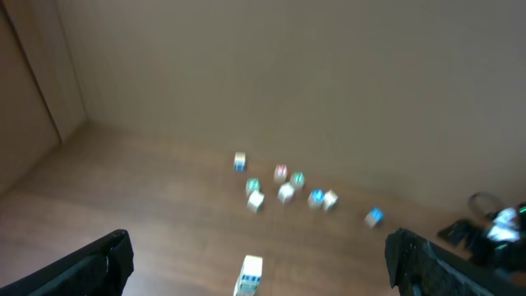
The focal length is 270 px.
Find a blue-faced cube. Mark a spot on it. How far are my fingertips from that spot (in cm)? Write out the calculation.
Where the fingertips would meet: pixel (260, 243), depth ≈ 9.5 cm
Blue-faced cube: pixel (375, 216), depth ≈ 72.3 cm
Forward = object depth - fingertip depth = 72.3 - 9.5 = 62.8 cm
Right of the fingertips ≈ 30.5 cm
Down from the fingertips ≈ 15.1 cm
Total distance = √(forward² + right² + down²) = √(62.8² + 30.5² + 15.1²) = 71.4 cm
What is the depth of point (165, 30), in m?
0.584
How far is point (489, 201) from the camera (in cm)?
78.9
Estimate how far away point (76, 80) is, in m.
0.712
